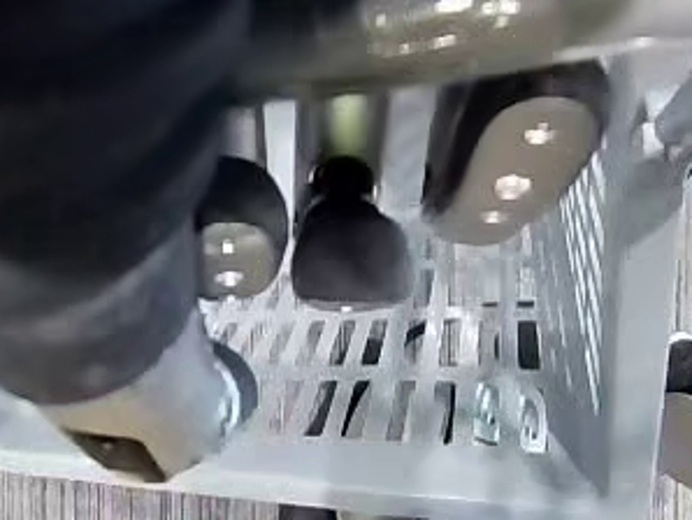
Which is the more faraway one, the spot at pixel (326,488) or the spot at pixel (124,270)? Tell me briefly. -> I think the spot at pixel (326,488).
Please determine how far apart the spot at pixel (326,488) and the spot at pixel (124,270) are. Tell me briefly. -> About 0.21 meters apart.
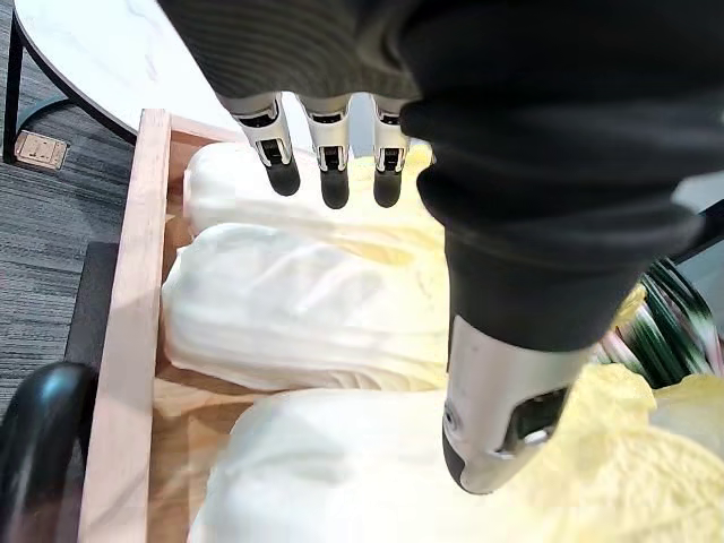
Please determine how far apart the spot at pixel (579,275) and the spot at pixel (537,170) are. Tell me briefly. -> About 0.02 meters apart.
